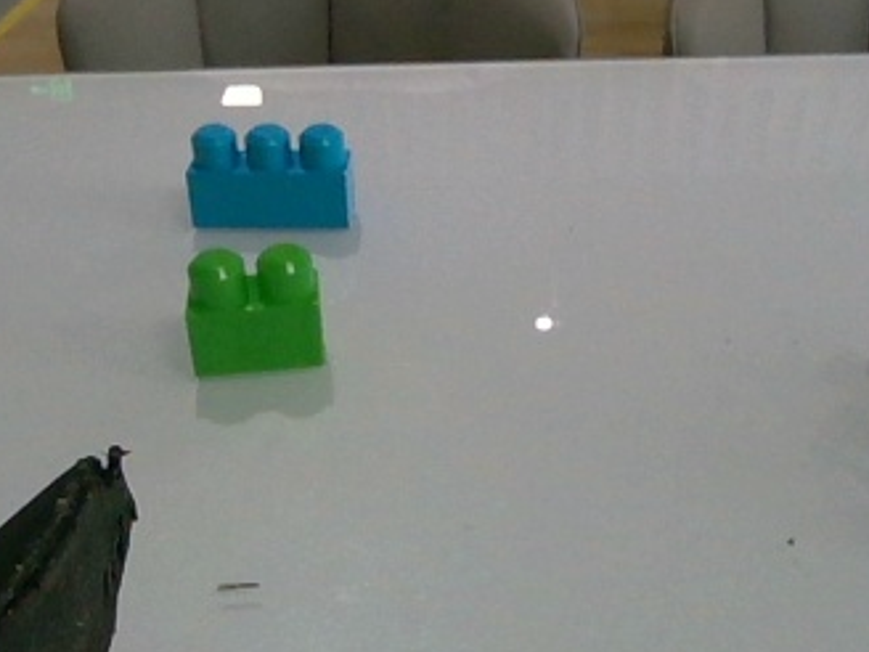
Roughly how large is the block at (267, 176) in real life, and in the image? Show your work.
Real size ~ 9.6 cm
Endpoints: (186, 176), (351, 176)
Apparent size = 351 - 186 = 165 px
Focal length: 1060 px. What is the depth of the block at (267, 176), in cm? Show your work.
Distance from the camera = focal length * real size / apparent size = 1060 * 9.6 / 165 = 61.7 cm
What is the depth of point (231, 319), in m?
0.501
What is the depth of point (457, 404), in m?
0.504
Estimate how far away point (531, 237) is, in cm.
63.9
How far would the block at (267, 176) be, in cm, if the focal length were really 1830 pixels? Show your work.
Distance from the camera = focal length * real size / apparent size = 1830 * 9.6 / 165 = 106.5 cm
